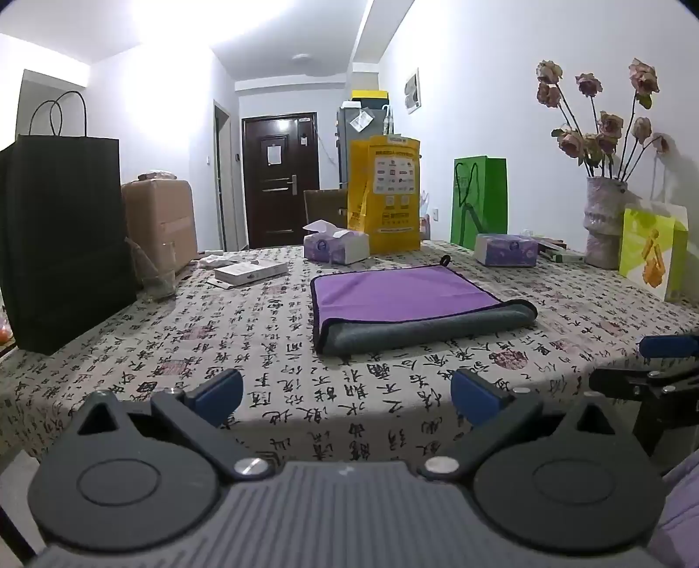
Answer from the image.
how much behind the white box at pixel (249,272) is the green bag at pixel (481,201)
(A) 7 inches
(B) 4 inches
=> A
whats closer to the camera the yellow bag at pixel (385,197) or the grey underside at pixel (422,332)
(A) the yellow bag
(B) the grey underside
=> B
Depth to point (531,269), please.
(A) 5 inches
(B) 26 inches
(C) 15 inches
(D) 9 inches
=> B
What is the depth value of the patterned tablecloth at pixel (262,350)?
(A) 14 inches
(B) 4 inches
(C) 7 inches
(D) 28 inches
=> A
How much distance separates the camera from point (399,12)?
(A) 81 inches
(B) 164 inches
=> A
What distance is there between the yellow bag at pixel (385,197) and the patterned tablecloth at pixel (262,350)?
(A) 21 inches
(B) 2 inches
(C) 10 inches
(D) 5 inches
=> A
